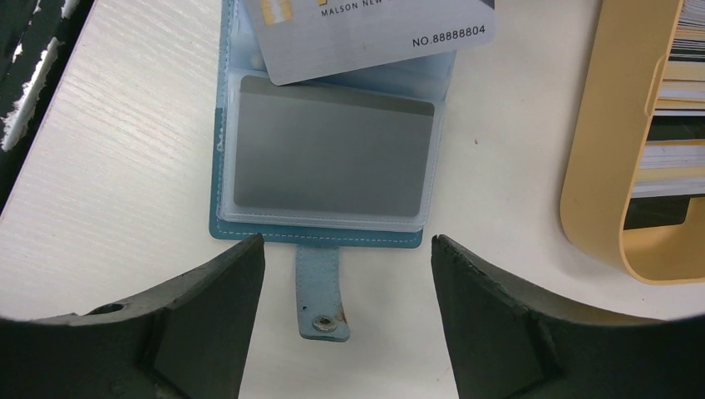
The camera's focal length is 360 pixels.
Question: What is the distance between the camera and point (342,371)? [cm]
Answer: About 20.1 cm.

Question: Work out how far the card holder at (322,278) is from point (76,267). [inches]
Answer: Around 4.3 in, point to point.

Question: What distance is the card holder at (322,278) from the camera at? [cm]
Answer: I'd say 17.3 cm.

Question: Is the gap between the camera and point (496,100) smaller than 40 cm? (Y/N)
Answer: Y

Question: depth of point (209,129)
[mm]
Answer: 155 mm or so.

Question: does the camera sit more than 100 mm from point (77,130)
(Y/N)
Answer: Y

